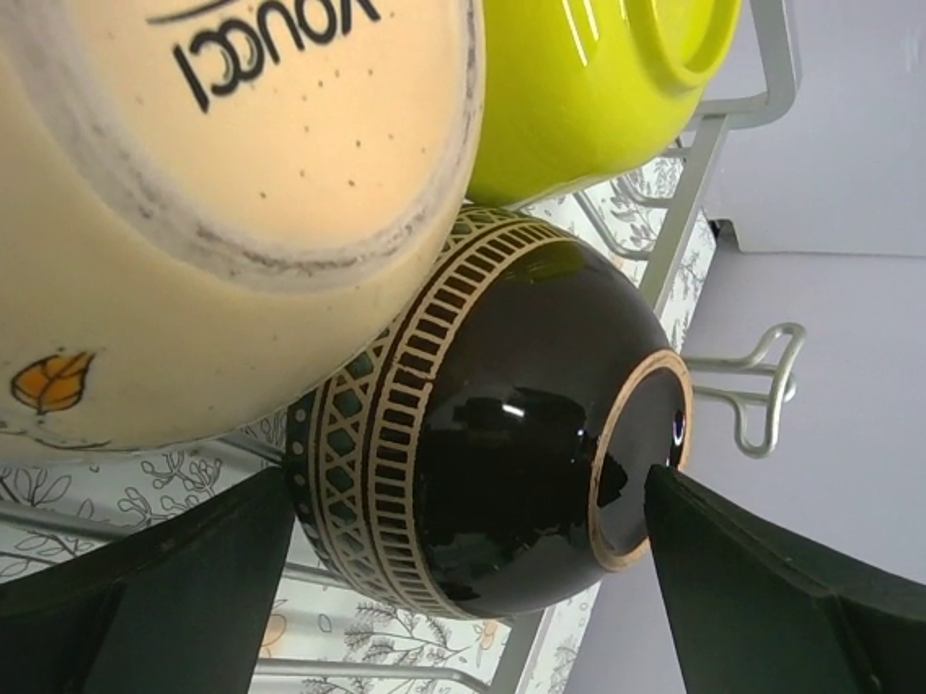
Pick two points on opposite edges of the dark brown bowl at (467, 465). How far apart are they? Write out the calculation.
Real span ≈ 9.3 cm
Edges: (368, 593), (633, 288)
Span in pixels = √((633 − 368)² + (593 − 288)²) = 404 px
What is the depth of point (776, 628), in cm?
8.4
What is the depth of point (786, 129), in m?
0.36
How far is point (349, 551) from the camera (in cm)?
13.9
